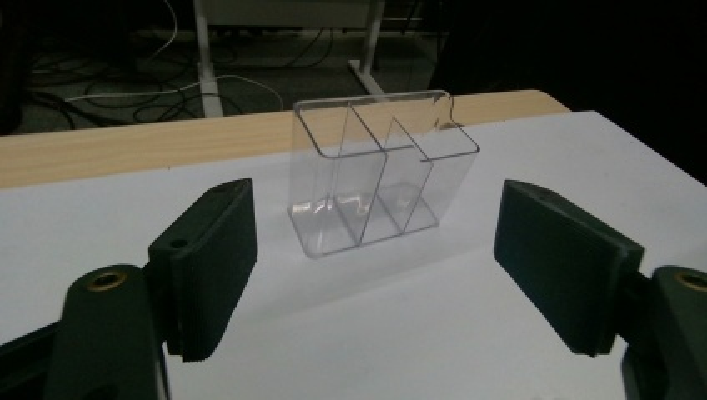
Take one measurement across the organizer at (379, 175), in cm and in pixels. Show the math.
Real size ≈ 11.3 cm
Opposite edges: (377, 96), (388, 237)
Size in the image = √((388 − 377)² + (237 − 96)²) = 141 px
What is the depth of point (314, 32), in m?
2.221
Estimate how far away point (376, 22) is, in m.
1.661
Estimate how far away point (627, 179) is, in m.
0.435
